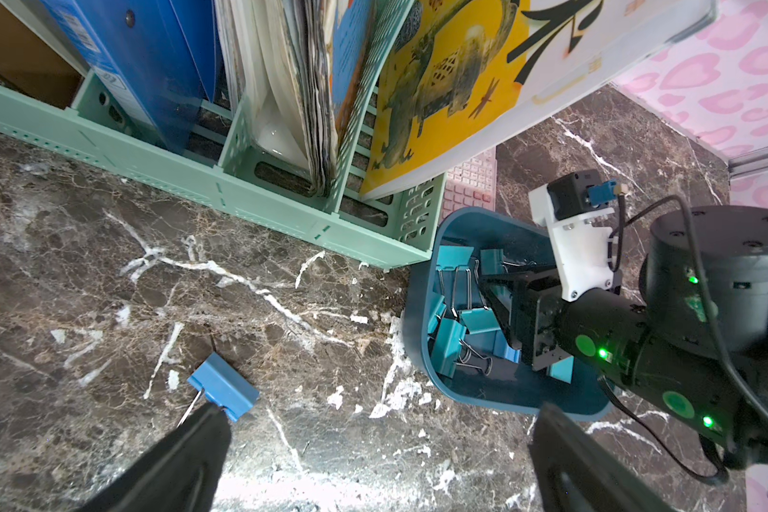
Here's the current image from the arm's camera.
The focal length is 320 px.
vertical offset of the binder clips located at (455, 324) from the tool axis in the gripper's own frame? down: 130 millimetres
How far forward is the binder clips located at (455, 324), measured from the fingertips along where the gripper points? approximately 191 millimetres
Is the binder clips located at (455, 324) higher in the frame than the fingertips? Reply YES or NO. YES
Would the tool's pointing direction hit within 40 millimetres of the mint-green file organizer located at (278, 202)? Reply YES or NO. NO
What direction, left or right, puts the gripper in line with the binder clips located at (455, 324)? right
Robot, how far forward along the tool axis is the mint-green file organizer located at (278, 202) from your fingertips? approximately 146 millimetres
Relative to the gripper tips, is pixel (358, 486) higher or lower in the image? lower
